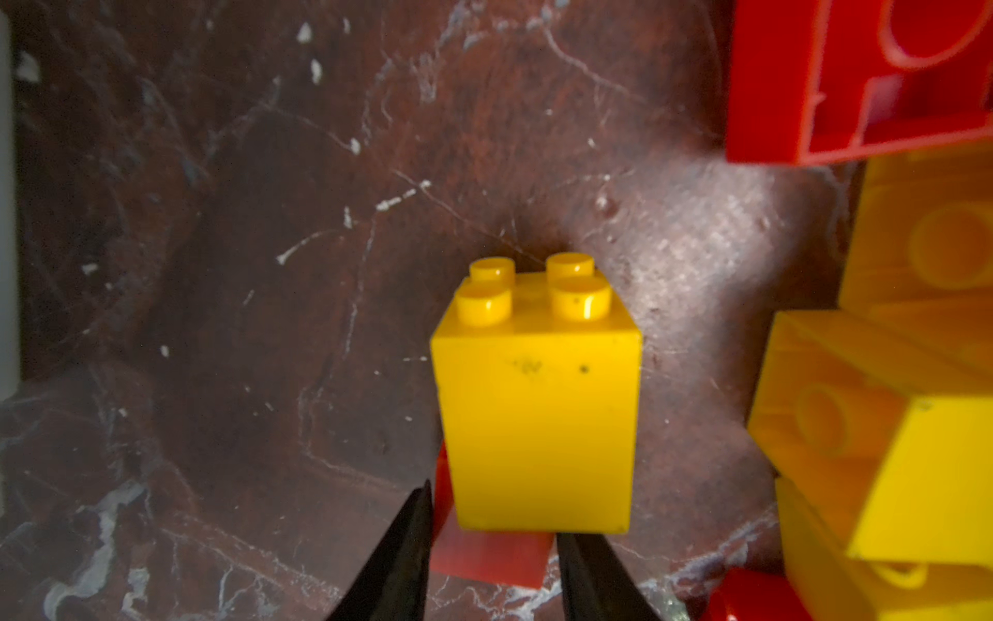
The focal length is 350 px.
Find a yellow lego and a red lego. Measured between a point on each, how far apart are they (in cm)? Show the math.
Yellow lego: pixel (536, 341), depth: about 5.3 cm
Red lego: pixel (860, 78), depth: about 4.7 cm
Difference in the image plane: about 5.5 cm
Depth difference = 5.3 - 4.7 = 0.6 cm
Distance = sqrt(difference in the image plane^2 + depth difference^2) = sqrt(5.5^2 + 0.6^2) = 5.5 cm
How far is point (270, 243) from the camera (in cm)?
8.5
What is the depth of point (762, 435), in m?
0.085
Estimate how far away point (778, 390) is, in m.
0.080
